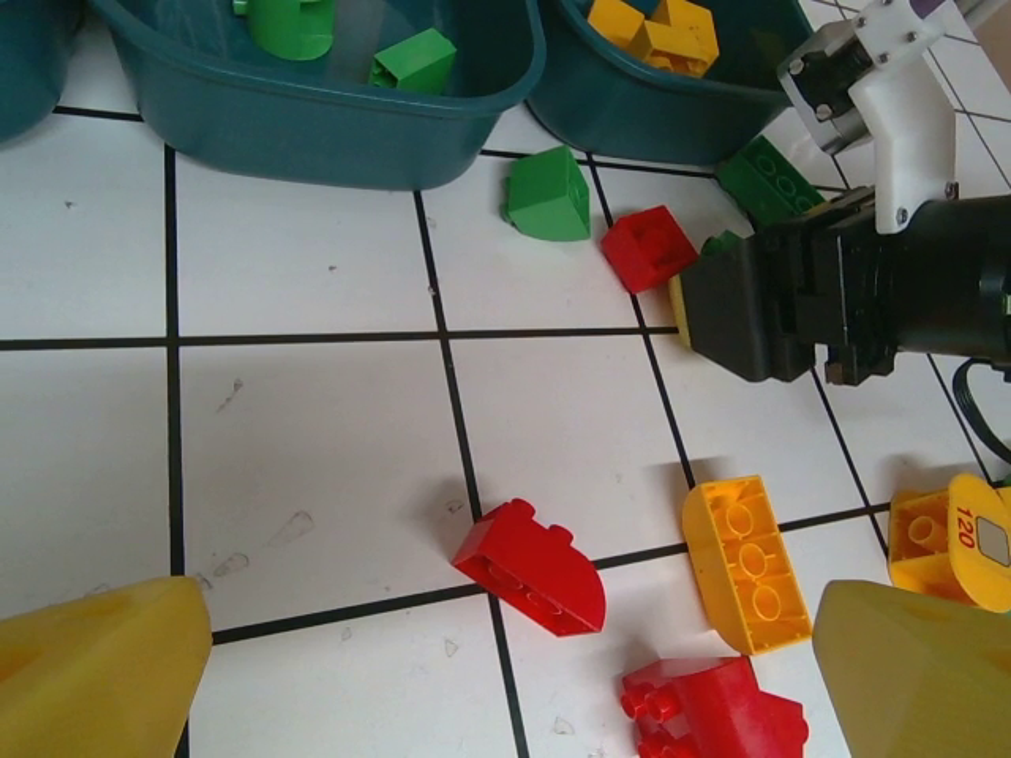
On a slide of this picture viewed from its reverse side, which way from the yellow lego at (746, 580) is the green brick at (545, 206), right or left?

right

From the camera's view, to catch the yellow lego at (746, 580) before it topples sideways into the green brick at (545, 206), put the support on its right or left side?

left

